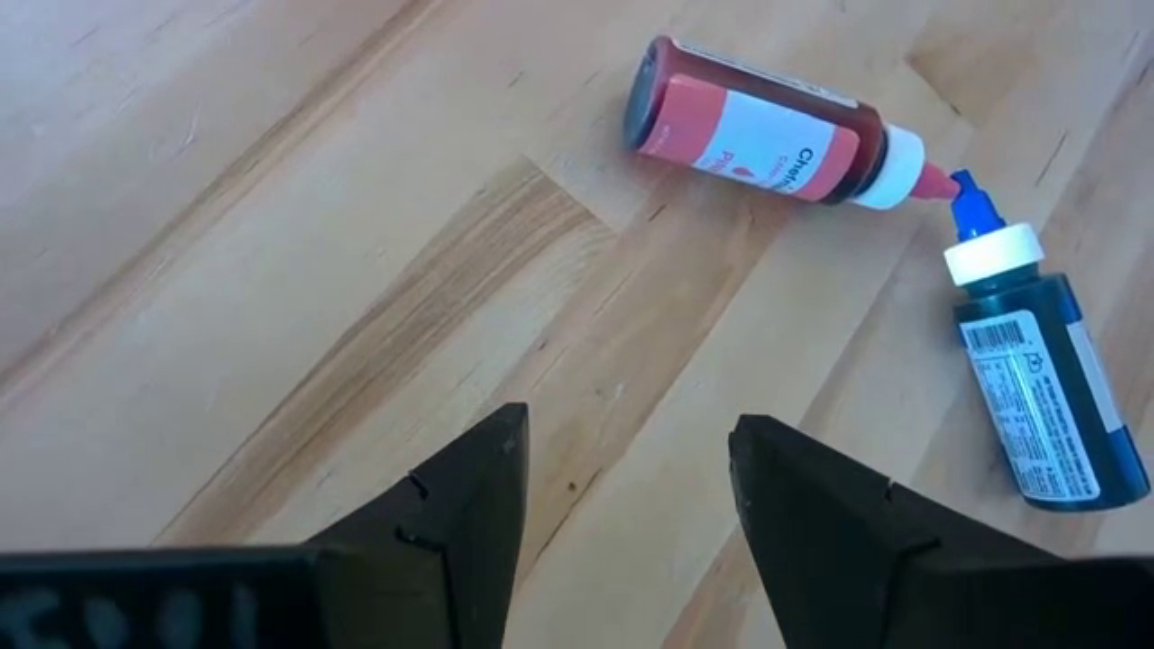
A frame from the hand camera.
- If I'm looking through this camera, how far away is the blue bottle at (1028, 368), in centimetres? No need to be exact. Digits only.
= 19
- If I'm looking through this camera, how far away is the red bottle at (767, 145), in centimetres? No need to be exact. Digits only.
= 18
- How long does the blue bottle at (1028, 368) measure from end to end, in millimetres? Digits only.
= 120
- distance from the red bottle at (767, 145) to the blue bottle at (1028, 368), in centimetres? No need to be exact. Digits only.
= 12
